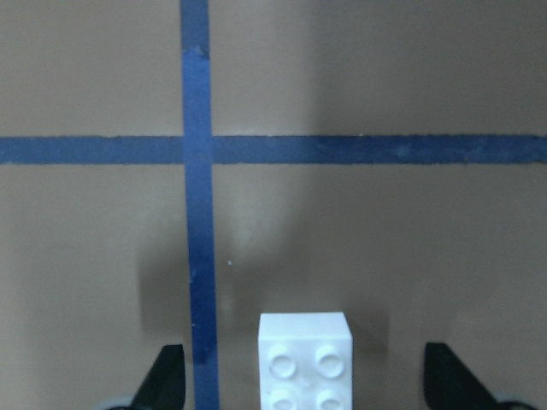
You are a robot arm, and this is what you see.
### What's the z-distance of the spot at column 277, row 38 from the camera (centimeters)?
14.3

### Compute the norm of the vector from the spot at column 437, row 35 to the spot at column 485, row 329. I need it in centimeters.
11.3

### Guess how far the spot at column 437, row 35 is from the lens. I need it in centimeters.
14.0

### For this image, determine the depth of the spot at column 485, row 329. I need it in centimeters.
15.5

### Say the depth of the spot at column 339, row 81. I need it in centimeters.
14.4

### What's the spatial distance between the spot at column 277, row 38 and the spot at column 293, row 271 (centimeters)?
8.7

